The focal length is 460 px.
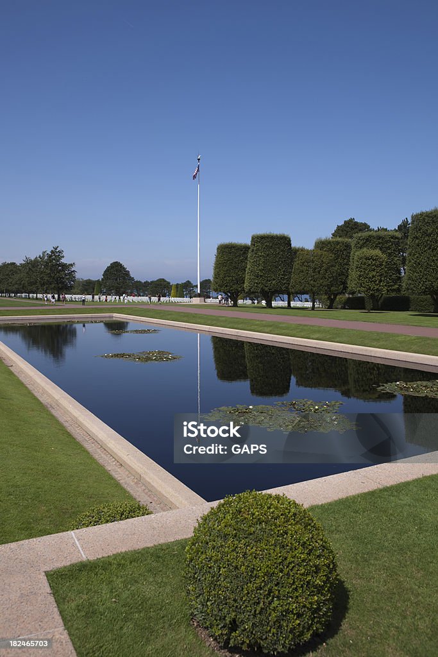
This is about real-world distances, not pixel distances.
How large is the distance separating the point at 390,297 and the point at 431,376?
32874 millimetres

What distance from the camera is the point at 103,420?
32.4 feet

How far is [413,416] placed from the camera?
33.7ft

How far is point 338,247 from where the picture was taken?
48312mm

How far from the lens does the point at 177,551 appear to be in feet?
14.0

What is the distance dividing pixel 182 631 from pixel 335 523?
2060 millimetres

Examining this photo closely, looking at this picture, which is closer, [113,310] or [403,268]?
[113,310]

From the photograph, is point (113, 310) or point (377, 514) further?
point (113, 310)

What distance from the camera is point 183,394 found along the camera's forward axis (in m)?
12.2

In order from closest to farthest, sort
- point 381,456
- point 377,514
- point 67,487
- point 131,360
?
point 377,514
point 67,487
point 381,456
point 131,360

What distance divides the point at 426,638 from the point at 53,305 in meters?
53.5

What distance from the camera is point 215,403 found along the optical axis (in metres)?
11.3

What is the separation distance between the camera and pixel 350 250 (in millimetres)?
49531

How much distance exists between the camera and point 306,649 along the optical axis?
130 inches

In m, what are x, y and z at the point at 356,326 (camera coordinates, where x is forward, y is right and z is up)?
(25.30, 7.51, 0.12)

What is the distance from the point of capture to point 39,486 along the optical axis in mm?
6312

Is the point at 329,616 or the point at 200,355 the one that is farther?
the point at 200,355

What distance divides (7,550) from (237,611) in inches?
94.3

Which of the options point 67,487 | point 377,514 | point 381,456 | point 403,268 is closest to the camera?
point 377,514

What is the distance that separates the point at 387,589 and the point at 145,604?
6.54 feet

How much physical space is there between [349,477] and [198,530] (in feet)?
10.5

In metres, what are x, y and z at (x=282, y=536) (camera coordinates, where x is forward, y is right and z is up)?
(3.26, 0.45, -1.46)

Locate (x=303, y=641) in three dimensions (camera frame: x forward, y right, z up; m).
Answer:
(3.17, 0.57, -2.13)
